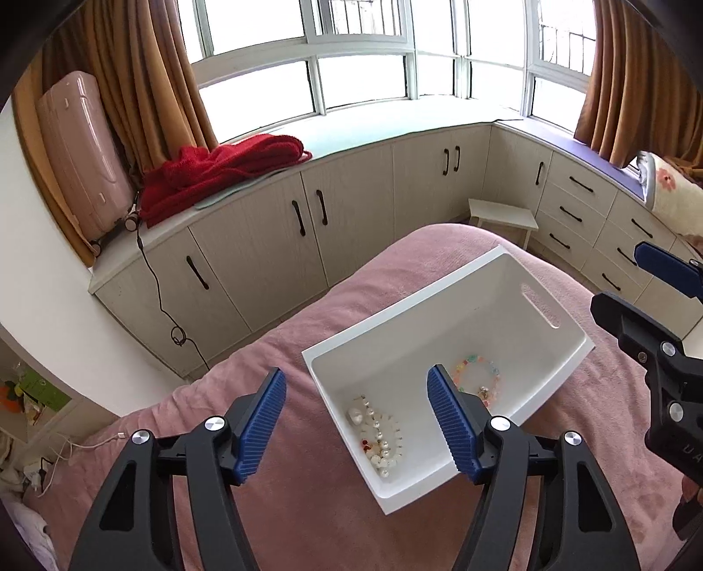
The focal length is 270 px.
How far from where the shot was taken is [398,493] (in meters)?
0.18

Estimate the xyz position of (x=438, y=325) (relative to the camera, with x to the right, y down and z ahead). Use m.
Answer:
(0.114, 0.030, 0.351)

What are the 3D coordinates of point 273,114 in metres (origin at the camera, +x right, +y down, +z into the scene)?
(-0.405, -0.941, 1.061)

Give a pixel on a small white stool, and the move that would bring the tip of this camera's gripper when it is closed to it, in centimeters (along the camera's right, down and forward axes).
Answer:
(505, 216), offset (72.1, -44.6, 96.4)

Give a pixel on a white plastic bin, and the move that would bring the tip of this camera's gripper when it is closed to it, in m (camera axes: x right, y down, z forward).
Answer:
(518, 281), offset (0.222, -0.063, 0.184)

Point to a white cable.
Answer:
(88, 447)

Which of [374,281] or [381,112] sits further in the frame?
[381,112]

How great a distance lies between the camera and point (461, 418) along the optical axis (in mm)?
81

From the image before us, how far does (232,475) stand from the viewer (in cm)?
6.0

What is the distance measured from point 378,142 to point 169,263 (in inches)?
29.42

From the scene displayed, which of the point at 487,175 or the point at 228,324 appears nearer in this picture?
the point at 228,324

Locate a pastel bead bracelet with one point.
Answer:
[478,377]

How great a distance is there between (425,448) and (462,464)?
25.0 centimetres

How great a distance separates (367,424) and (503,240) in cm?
40.4

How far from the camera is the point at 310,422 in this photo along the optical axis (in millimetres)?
317

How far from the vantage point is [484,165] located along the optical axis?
1.18 m

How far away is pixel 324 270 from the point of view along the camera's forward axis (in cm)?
100.9

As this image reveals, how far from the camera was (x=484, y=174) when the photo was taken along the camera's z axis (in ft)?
4.00

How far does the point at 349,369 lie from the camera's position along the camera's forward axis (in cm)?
31.9

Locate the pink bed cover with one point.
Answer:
(281, 352)

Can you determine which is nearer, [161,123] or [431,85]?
[161,123]

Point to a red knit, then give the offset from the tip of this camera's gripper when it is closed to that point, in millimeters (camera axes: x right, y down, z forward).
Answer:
(220, 171), offset (-371, -402, 489)

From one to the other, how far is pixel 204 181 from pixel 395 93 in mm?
1383
